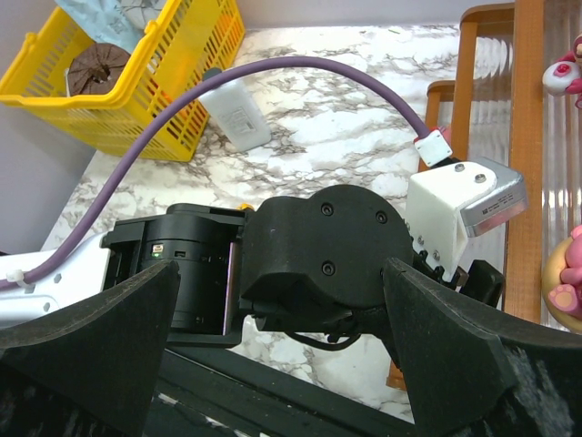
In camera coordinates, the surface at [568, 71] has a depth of 246 millimeters.
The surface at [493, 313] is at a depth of 87 millimeters.
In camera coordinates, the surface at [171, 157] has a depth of 742 millimeters.
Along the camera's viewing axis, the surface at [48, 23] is 709 millimeters out.
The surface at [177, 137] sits 701 millimeters from the camera.
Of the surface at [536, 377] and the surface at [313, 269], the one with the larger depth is the surface at [313, 269].
